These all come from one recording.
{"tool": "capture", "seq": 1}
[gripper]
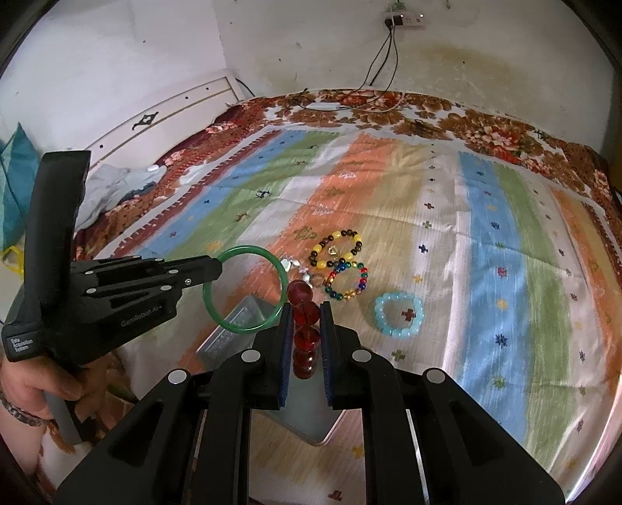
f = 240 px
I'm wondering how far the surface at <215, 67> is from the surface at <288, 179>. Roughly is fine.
They're about 109 centimeters apart.

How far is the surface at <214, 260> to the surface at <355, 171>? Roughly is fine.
It's about 43 centimeters.

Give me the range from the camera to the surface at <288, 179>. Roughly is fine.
The camera is 53 centimeters from the surface at <288, 179>.

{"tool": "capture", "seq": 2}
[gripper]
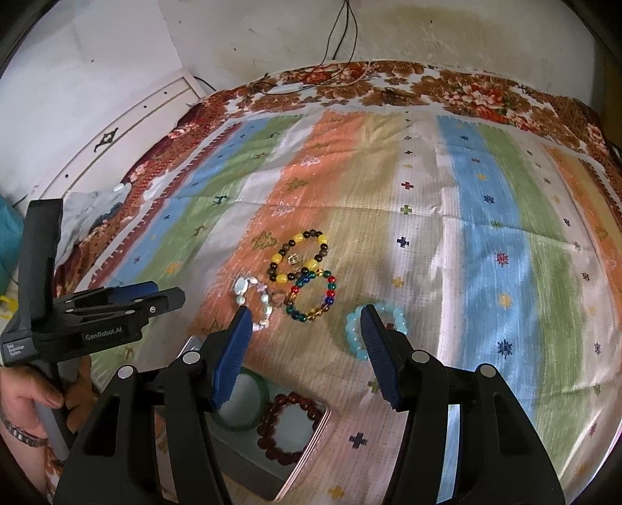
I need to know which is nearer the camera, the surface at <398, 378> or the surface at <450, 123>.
The surface at <398, 378> is the nearer one.

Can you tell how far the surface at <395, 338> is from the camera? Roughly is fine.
Its depth is about 9 centimeters.

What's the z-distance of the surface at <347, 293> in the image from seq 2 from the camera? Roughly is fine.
I'd estimate 27 centimeters.

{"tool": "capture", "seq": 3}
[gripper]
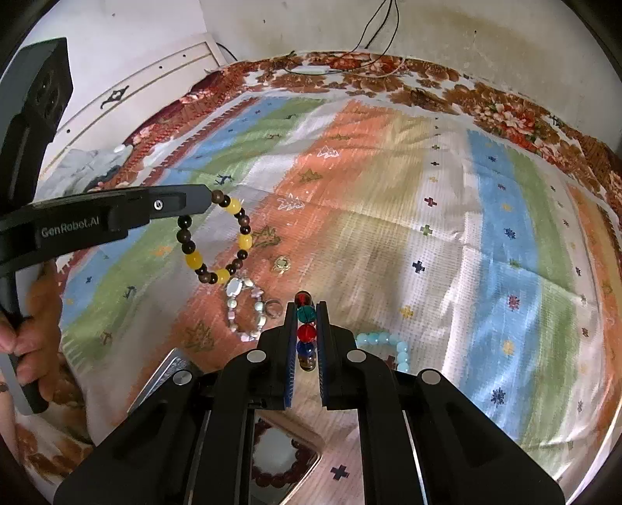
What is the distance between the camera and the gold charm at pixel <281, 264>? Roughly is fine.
28 centimeters from the camera.

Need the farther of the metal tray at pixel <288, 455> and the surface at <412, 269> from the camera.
That would be the surface at <412, 269>.

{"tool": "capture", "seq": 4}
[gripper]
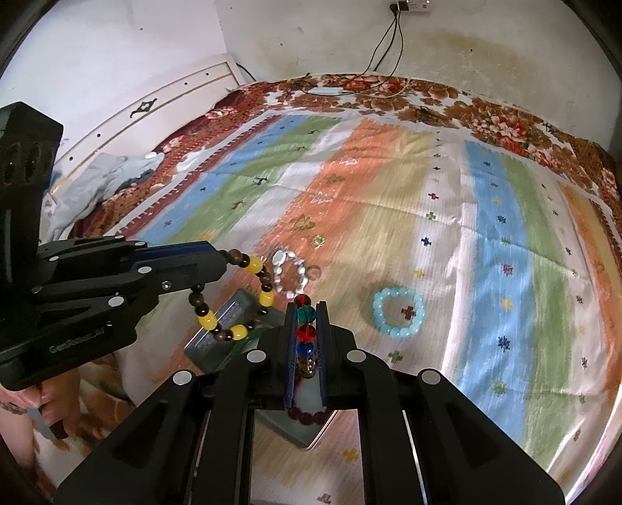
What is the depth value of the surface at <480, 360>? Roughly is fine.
Around 20 centimeters.

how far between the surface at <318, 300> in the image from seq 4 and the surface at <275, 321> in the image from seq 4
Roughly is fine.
8 centimeters

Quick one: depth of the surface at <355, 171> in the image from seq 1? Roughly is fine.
Close to 52 centimeters.

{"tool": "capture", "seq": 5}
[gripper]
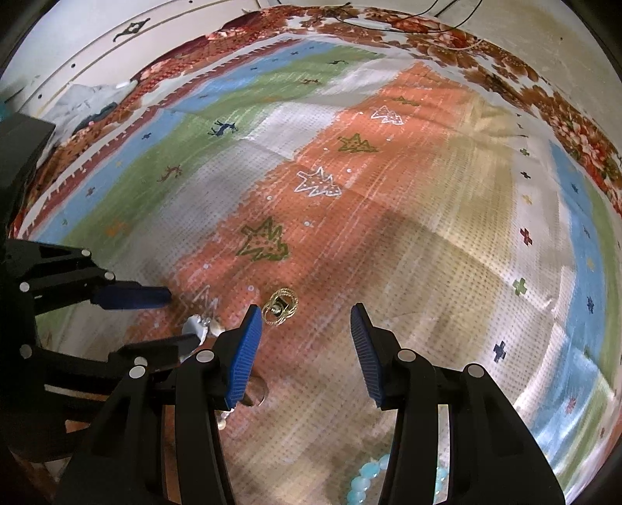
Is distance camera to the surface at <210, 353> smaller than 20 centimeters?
yes

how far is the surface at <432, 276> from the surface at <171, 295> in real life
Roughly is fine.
19 centimeters

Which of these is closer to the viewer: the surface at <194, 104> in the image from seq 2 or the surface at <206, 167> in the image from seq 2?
The nearer one is the surface at <206, 167> in the image from seq 2.

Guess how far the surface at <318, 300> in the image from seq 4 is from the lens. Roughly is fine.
About 29 centimeters from the camera.

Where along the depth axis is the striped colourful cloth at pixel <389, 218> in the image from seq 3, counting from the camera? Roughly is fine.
Approximately 30 centimeters.

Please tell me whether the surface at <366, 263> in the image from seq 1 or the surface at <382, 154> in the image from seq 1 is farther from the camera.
The surface at <382, 154> in the image from seq 1 lies farther out.

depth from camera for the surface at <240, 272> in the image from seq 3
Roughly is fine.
About 28 centimeters from the camera.

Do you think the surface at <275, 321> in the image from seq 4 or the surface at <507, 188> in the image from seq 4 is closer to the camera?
Pretty sure it's the surface at <275, 321> in the image from seq 4.

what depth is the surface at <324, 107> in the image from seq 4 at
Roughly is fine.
About 76 centimeters.

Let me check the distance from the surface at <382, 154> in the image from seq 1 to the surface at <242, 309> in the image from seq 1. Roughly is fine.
approx 53 centimeters

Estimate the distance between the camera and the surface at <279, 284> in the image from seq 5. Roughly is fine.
16 centimeters or so.

